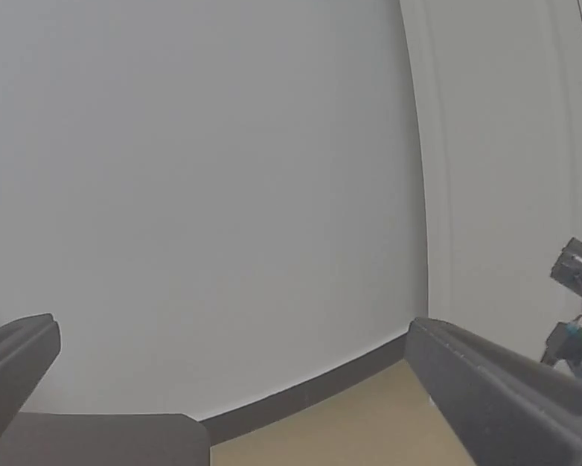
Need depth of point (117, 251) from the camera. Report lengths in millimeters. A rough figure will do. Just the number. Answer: 753
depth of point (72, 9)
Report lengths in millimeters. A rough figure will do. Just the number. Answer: 604
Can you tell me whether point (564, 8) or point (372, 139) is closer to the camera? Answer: point (564, 8)
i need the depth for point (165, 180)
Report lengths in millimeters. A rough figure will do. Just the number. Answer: 780
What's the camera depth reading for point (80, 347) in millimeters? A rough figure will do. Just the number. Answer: 746
